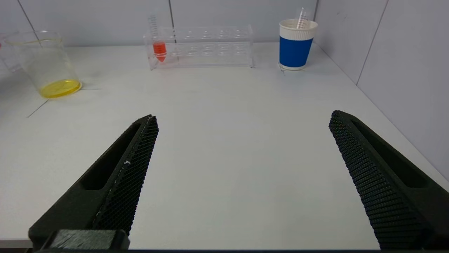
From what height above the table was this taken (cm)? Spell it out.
twenty-one centimetres

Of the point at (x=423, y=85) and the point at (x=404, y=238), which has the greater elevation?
the point at (x=404, y=238)

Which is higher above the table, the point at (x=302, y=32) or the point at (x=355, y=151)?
the point at (x=355, y=151)

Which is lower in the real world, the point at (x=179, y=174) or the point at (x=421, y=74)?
the point at (x=179, y=174)

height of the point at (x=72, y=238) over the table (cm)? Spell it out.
sixteen centimetres

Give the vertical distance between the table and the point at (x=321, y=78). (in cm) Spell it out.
zero centimetres

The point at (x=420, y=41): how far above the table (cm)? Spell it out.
twelve centimetres

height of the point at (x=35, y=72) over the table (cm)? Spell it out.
five centimetres

